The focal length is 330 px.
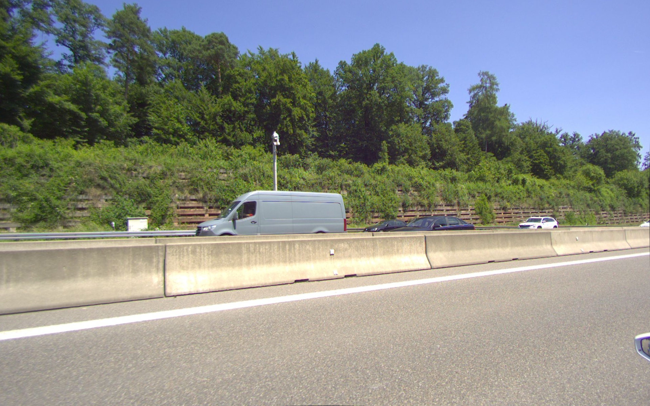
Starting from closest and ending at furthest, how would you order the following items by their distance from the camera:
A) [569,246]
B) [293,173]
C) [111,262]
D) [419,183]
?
1. [111,262]
2. [569,246]
3. [293,173]
4. [419,183]

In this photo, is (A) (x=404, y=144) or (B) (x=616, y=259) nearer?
(B) (x=616, y=259)

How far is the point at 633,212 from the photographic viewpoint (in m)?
72.3

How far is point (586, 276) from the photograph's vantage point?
749cm

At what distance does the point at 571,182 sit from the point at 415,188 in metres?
38.9

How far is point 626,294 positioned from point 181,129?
4619 centimetres

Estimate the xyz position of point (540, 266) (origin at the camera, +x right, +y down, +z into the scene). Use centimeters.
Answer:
(561, 155, 876)

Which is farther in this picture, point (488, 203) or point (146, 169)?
point (488, 203)

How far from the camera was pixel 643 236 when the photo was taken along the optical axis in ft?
51.9

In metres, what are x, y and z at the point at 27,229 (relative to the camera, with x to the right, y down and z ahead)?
(-19.42, 1.52, 21.58)

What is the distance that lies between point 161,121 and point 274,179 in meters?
24.8

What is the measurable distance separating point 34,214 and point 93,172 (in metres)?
4.40

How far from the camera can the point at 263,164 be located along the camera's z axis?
31.4 meters

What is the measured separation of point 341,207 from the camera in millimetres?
16459

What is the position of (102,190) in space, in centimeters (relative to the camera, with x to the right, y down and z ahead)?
(-1644, -103, 2430)

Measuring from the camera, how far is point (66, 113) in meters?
39.9

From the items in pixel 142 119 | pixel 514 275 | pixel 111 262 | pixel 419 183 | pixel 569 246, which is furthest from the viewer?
pixel 142 119

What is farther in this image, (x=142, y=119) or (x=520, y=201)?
(x=142, y=119)

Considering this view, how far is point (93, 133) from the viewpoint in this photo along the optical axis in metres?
39.8

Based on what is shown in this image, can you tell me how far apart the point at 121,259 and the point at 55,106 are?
43.2 metres

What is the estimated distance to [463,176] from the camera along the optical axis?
47.6 metres

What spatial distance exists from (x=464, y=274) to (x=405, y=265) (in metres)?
1.31

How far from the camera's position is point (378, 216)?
3665 centimetres
